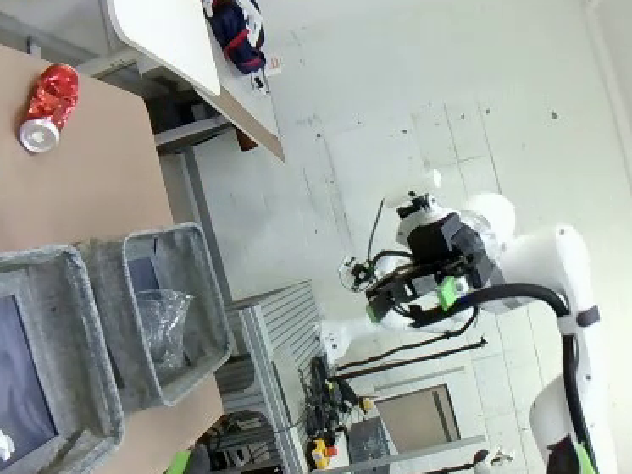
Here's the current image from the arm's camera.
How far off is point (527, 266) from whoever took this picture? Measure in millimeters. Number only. 779
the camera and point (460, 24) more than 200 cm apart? Yes
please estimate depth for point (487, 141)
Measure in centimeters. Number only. 335.2
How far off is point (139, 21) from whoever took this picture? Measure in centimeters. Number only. 116.8
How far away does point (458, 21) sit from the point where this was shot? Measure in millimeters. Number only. 3317
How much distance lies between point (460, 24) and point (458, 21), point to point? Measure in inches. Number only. 0.9
